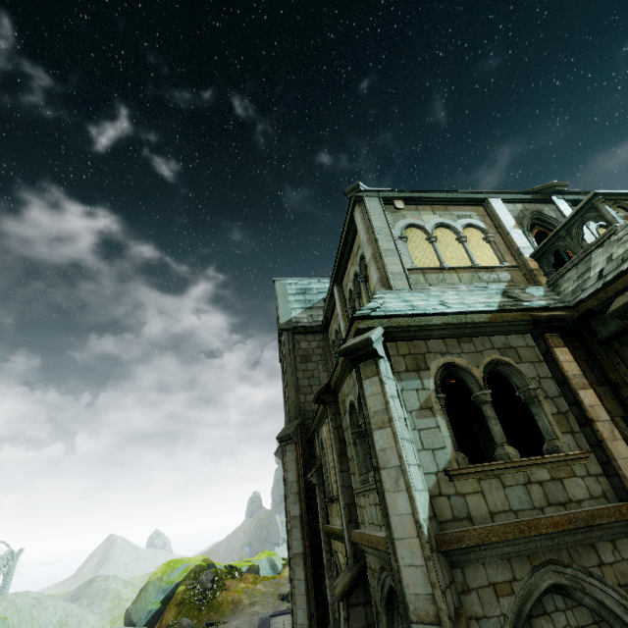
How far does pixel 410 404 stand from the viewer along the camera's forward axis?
18.2ft

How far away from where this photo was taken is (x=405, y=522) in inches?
173

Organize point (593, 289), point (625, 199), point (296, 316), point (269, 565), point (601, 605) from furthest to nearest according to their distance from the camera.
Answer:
1. point (269, 565)
2. point (296, 316)
3. point (625, 199)
4. point (593, 289)
5. point (601, 605)

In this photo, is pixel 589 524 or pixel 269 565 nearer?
pixel 589 524

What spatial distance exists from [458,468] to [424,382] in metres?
1.47

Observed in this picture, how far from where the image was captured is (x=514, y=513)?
481 cm

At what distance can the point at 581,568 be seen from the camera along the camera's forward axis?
4.50m

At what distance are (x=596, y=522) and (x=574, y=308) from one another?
4.08 meters

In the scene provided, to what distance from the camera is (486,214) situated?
415 inches

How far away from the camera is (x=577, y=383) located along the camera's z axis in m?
5.90

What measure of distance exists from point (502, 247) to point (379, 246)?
406cm

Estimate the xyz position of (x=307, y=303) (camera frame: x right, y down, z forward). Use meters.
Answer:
(-0.40, -0.64, 19.58)

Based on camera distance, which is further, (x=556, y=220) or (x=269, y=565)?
(x=269, y=565)

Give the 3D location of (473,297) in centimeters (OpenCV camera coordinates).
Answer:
(382, -39, 753)

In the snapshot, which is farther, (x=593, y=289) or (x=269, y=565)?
(x=269, y=565)

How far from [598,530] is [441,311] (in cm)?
404

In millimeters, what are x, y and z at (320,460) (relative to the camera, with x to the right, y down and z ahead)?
(249, 5727, 12258)

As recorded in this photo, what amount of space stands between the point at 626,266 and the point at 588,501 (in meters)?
4.15

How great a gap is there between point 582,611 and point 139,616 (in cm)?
3104

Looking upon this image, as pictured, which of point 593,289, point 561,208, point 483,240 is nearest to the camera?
point 593,289

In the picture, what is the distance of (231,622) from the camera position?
67.2 feet

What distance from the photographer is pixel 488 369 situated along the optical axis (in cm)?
620

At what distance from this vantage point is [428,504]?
4.61 m
